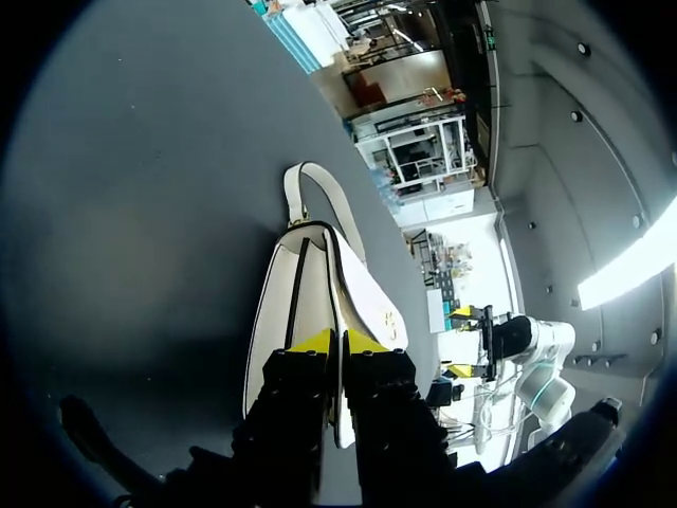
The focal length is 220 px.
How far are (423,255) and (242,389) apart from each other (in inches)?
231.15

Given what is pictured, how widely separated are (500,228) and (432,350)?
546.5 centimetres

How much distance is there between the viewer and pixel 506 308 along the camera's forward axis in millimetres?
4429

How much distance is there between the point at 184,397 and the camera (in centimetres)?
7.3

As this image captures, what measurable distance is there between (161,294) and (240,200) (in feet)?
0.277

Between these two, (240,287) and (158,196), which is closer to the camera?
(158,196)

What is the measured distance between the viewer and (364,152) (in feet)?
12.077

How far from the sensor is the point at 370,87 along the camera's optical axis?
402.2 centimetres

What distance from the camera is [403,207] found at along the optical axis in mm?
4935

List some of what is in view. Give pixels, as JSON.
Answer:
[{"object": "bag", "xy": [291, 307]}]

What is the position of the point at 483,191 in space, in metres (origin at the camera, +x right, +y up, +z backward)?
(4.037, 1.682, -5.104)

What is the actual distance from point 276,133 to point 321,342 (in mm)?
192

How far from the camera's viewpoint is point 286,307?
142mm

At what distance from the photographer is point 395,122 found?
3031mm

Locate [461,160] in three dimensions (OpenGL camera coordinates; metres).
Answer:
(2.395, 1.773, -3.618)

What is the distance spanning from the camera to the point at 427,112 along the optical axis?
106.34 inches

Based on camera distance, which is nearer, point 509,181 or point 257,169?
point 257,169

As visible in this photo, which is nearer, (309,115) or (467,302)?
(309,115)
